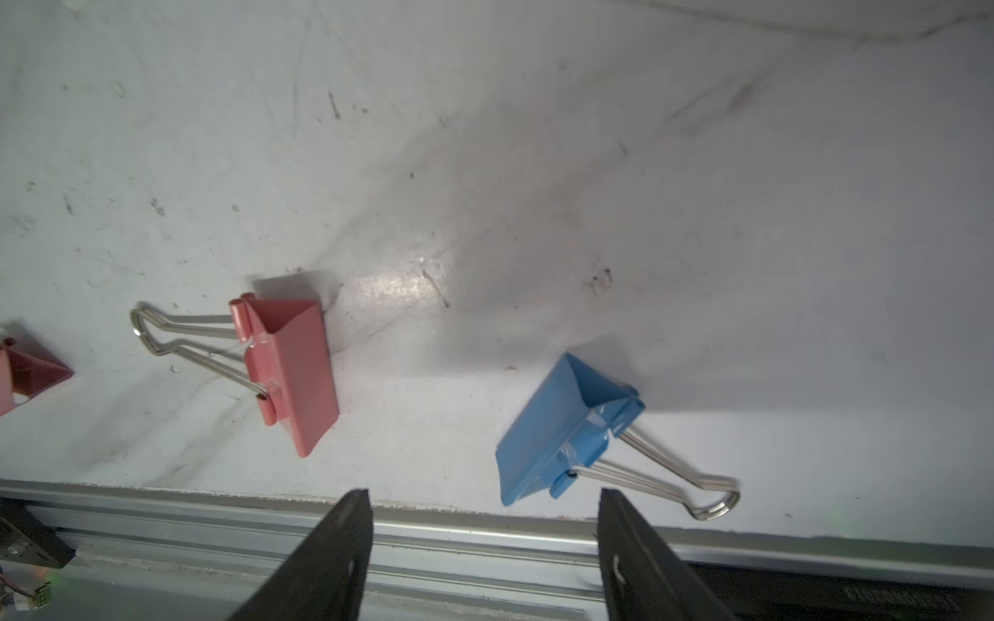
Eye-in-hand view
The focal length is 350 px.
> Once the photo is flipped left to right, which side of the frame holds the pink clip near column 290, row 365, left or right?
right
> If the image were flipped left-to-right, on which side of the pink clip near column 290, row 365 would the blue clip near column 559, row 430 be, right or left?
left
